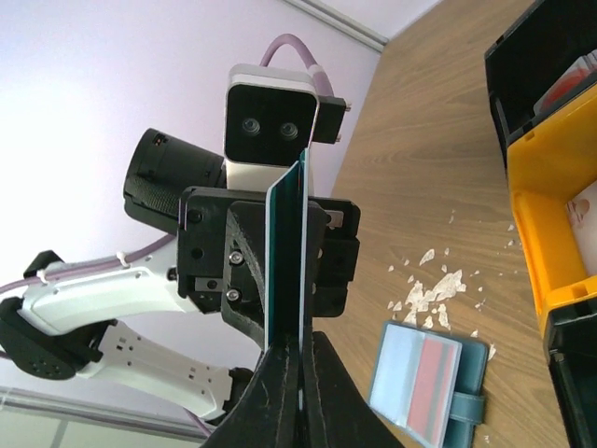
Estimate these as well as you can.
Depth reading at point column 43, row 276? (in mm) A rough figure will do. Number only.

373

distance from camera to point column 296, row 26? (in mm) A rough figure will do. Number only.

819

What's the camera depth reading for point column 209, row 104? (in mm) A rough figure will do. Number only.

789

